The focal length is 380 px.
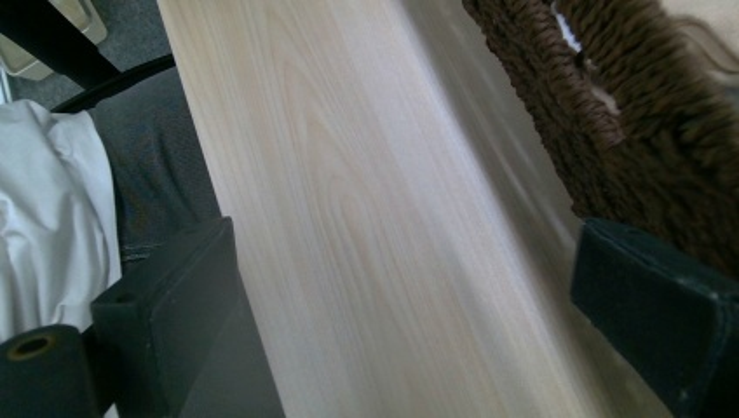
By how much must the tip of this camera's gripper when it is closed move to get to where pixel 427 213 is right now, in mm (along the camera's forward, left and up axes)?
(91, -23, 4)

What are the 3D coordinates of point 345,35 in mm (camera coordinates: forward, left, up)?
(231, 14, 106)

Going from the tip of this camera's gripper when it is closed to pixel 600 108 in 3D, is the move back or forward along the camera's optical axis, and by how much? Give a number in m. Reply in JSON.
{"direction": "forward", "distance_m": 0.022}

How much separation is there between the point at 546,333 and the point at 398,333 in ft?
0.237

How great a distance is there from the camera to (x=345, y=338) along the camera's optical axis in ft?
0.662

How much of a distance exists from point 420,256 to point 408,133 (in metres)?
0.069

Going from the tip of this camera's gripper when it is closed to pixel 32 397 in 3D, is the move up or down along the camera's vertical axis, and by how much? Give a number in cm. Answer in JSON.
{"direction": "down", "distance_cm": 1.9}

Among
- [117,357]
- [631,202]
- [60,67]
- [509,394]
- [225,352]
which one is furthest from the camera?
[60,67]

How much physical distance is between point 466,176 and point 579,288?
117 millimetres

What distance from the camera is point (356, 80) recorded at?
8.83 inches

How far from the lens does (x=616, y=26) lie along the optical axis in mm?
99

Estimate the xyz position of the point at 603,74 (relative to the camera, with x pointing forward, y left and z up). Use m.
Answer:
(0.111, -0.069, 0.040)

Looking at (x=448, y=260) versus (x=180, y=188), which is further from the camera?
(x=180, y=188)

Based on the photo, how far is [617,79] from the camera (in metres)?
0.106

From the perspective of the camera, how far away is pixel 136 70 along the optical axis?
1.511 feet

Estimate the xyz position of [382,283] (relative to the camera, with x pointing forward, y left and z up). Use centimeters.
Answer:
(20.3, -0.7, -4.0)

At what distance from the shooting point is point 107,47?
1.112 metres

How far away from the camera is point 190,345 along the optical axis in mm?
72

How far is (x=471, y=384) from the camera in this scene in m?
0.186

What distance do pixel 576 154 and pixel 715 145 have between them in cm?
8.5

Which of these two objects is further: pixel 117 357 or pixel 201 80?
pixel 201 80

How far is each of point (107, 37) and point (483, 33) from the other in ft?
4.282

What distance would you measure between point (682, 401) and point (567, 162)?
0.130 m

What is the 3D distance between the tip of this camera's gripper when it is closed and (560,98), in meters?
0.092

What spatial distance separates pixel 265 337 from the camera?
210 millimetres

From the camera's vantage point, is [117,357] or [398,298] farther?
[398,298]

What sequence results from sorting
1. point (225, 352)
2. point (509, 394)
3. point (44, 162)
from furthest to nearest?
point (44, 162), point (225, 352), point (509, 394)
